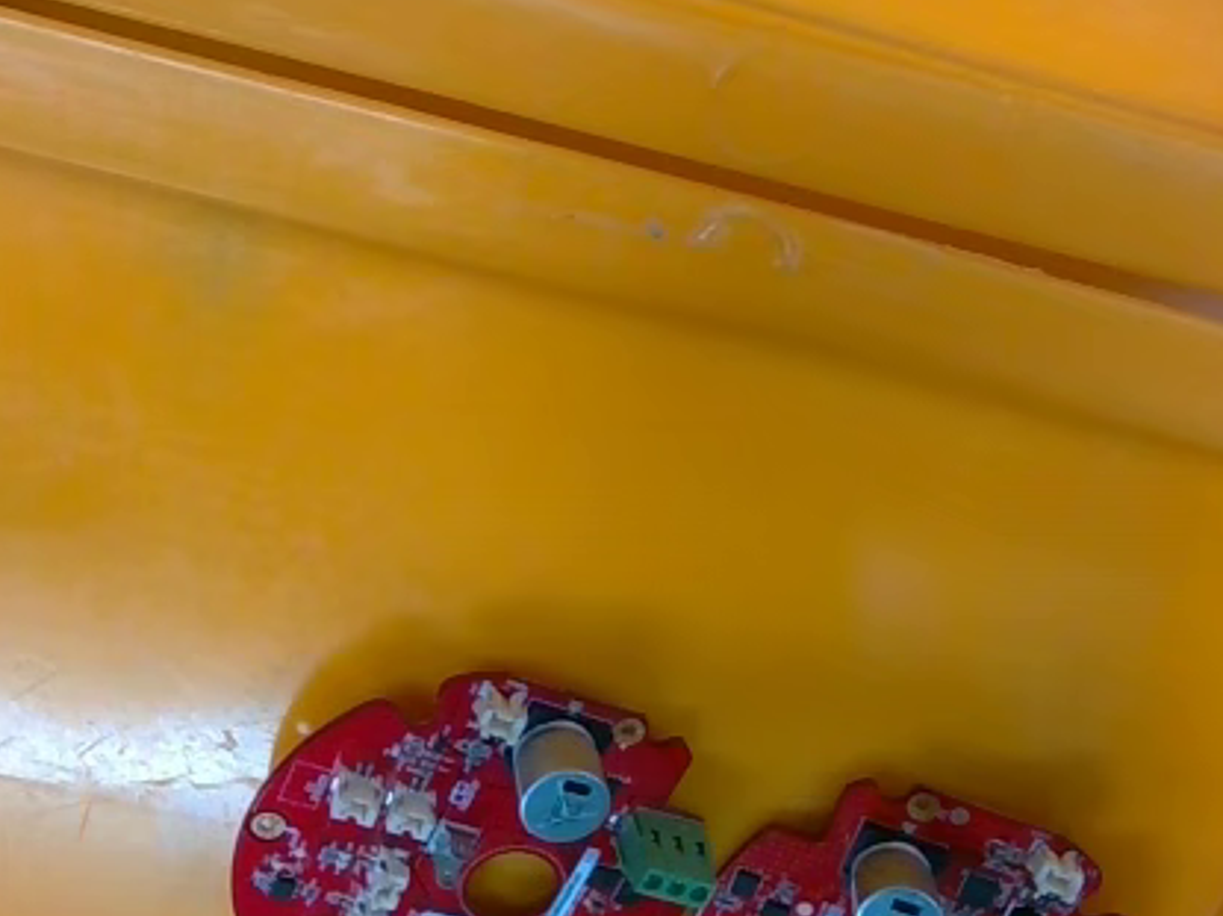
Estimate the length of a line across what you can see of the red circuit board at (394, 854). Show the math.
Actual span ≈ 7.3 cm
Opposite edges: (237, 845), (617, 867)
Apparent span = √((617 - 237)² + (867 - 845)²) = 381 px
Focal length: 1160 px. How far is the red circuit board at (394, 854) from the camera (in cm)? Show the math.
Distance from the camera = focal length · actual span / apparent span = 1160 · 7.3 / 381 = 22.2 cm
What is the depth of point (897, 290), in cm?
13.0
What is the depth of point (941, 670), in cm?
21.9
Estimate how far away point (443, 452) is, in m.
0.205
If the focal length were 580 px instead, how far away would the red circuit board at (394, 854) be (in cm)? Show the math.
Distance from the camera = focal length · actual span / apparent span = 580 · 7.3 / 381 = 11.1 cm
